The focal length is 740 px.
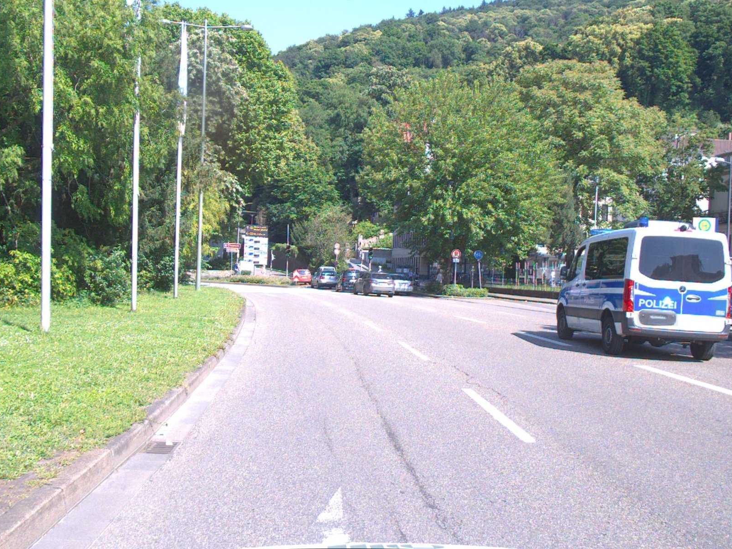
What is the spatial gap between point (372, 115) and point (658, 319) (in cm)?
4138

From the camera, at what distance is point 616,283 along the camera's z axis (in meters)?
14.2

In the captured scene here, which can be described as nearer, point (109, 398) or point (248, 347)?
point (109, 398)

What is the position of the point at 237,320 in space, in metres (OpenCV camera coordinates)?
(-3.24, 1.10, 18.62)

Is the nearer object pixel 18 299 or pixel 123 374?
pixel 123 374

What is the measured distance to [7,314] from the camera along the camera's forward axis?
1667cm

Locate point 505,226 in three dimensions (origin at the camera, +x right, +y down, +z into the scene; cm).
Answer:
(935, -309, 4993)

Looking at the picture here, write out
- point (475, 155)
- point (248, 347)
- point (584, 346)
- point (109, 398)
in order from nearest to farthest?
point (109, 398)
point (248, 347)
point (584, 346)
point (475, 155)

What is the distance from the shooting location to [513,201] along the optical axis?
49244 millimetres

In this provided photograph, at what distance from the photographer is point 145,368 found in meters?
9.01

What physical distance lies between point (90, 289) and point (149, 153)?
161 inches

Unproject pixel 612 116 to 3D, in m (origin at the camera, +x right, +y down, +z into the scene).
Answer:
(20.45, -12.47, 61.82)

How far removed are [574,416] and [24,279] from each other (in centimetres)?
1495

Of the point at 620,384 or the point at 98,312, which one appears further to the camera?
the point at 98,312

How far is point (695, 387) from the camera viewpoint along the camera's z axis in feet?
32.9

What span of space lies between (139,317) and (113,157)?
6.36 meters

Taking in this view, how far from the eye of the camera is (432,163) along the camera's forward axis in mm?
50017

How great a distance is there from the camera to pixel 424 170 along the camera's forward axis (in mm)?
49896

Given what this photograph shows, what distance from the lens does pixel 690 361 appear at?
1355 centimetres

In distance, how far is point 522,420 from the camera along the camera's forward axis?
7.66m

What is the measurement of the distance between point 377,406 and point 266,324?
11.2 m

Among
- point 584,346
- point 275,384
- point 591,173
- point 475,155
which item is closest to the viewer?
point 275,384

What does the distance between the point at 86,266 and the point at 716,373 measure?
1536cm
